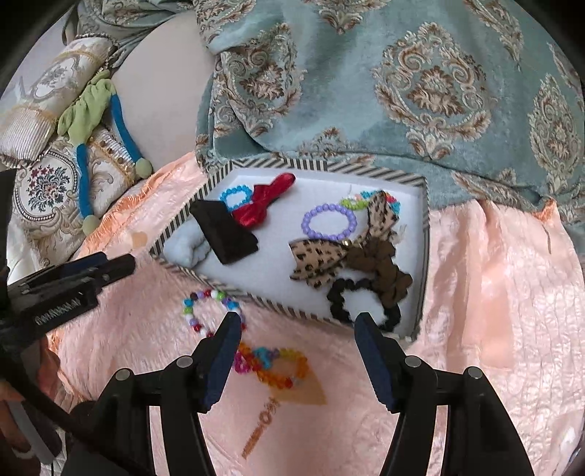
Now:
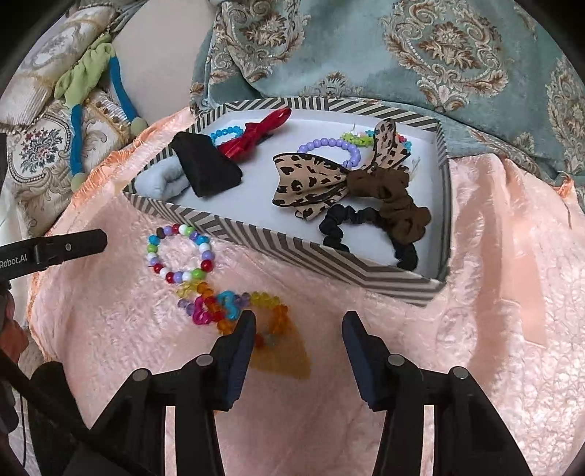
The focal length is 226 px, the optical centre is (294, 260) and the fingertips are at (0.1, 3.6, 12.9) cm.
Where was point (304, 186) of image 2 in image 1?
[314, 267]
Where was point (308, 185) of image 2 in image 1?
[317, 265]
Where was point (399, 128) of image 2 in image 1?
[390, 187]
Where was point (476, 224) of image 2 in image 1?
[451, 280]
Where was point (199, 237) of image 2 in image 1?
[230, 303]
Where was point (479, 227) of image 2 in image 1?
[452, 283]
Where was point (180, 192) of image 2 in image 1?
[204, 256]
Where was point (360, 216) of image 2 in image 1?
[358, 286]
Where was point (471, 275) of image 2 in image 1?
[443, 323]
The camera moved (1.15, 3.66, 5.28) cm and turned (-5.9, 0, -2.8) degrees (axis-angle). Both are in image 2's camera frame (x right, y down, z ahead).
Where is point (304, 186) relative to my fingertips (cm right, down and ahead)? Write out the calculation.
Same point in image 1: (314, 267)
Lens distortion: small
Corrected for the turn = (314, 267) rotated by (5.9, 0, 2.8) degrees = (314, 245)
Parallax in y = 245 - 186 = 59 px
Pixels from centre = 245 - 260 = -15 px
Depth = (focal length × move down - pixels from centre × move ahead) / parallax = (226 × 3.66 - (-15) × 5.28) / 59 = (827.16 - (-79.2)) / 59 = 906.36 / 59 = 15.4 cm
Right of the camera ≈ 0.7 cm
Down from the camera ≈ -5.2 cm
From the fingertips = (right, down, depth) - fingertips = (0.7, -5.2, 15.4) - (0.1, 3.6, 12.9) = (0.6, -8.8, 2.5) cm
Between the fingers? no
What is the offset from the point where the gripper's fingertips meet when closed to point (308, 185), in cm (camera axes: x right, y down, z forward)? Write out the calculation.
Same point in image 1: (317, 265)
Lens distortion: small
Corrected for the turn = (317, 265) rotated by (5.9, 0, 2.8) degrees = (317, 243)
Parallax in y = 243 - 185 = 58 px
Pixels from centre = 243 - 260 = -17 px
Depth = (focal length × move down - pixels from centre × move ahead) / parallax = (226 × 3.66 - (-17) × 5.28) / 58 = (827.16 - (-89.76)) / 58 = 916.92 / 58 = 15.8 cm
Right of the camera ≈ 1.0 cm
Down from the camera ≈ -5.4 cm
From the fingertips = (right, down, depth) - fingertips = (1.0, -5.4, 15.8) - (0.1, 3.6, 12.9) = (0.9, -9.0, 2.9) cm
Between the fingers? no
